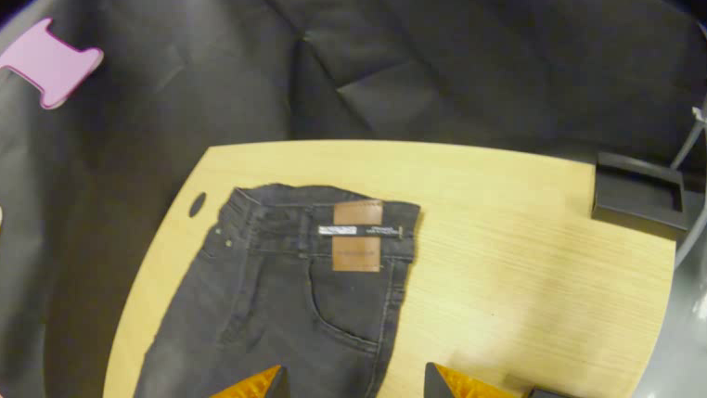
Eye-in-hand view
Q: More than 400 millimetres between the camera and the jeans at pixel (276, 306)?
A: No
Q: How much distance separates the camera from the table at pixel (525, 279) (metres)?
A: About 0.159 metres from the camera.
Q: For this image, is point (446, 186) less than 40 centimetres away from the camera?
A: Yes
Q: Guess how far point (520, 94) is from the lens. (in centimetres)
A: 66.0 centimetres.
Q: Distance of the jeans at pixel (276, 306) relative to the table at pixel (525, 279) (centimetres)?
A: 19.7 centimetres or so.
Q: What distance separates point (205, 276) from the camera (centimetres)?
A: Around 33.5 centimetres.
